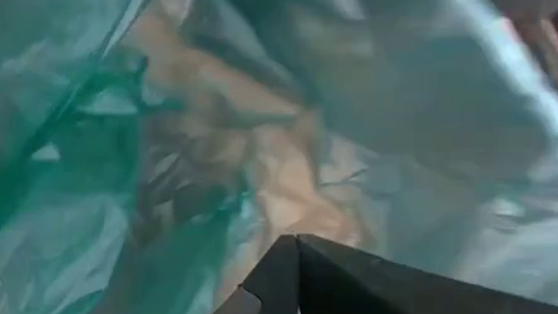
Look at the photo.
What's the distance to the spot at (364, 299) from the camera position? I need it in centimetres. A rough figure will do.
6 centimetres.

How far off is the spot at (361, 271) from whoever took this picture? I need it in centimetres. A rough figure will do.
7 centimetres.

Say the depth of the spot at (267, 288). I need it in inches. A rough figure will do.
3 inches.

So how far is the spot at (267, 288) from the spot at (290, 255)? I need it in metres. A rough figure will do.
0.02 metres.

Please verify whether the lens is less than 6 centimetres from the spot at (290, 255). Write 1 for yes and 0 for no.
0

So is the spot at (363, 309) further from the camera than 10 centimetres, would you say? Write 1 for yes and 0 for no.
0

